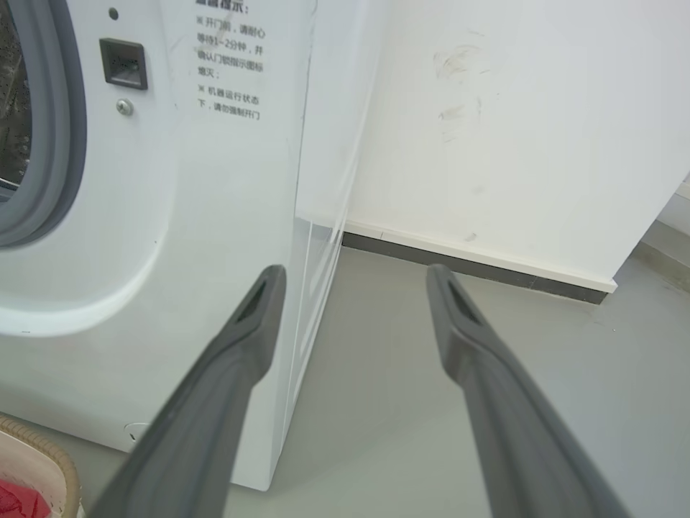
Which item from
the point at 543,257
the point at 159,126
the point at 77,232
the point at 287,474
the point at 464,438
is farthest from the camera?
the point at 543,257

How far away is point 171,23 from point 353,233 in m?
0.767

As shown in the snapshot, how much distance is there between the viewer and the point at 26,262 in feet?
0.945

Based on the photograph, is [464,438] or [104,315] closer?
[104,315]

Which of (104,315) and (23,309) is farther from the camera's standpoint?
(23,309)

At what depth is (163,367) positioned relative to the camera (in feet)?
0.995

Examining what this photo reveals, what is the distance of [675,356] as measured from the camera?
79.0 cm

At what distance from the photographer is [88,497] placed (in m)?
0.413

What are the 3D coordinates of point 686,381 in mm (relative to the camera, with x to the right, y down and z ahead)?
(740, 266, 731)

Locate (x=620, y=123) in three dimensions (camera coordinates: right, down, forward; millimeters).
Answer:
(544, -268, 674)

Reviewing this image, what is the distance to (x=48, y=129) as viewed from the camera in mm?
206

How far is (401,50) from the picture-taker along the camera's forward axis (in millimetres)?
677

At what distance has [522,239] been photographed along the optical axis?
84.0cm

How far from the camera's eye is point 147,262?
23.6cm

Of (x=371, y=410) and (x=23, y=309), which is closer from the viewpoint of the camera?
(x=23, y=309)

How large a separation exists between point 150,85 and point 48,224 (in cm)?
15.2

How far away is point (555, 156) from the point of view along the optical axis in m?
0.729

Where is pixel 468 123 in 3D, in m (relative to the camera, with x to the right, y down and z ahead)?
(0.257, -0.282, 0.726)

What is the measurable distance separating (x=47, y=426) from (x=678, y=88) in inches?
44.96

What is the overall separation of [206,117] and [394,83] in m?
0.638

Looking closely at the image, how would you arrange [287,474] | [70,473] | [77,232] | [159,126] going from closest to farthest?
1. [159,126]
2. [77,232]
3. [70,473]
4. [287,474]

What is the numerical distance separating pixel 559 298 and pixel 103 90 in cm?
100.0

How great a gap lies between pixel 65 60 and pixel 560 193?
0.853 metres
